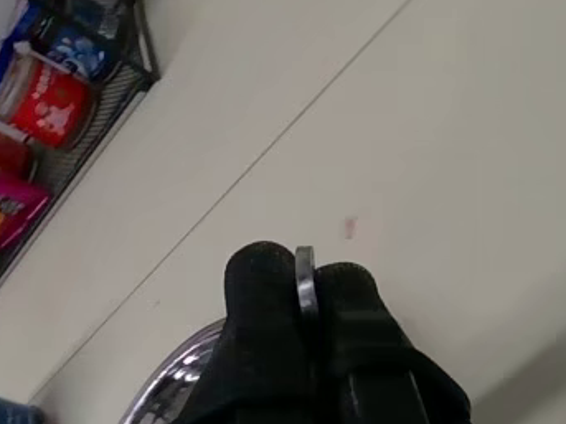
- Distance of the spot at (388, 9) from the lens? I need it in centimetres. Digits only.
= 25.9
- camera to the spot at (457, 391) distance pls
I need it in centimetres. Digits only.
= 7.2
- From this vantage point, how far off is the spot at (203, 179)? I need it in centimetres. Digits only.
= 31.1
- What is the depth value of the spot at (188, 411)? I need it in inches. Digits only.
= 2.7
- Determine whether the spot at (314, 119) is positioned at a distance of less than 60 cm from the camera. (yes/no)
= yes
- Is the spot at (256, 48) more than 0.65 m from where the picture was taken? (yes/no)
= no
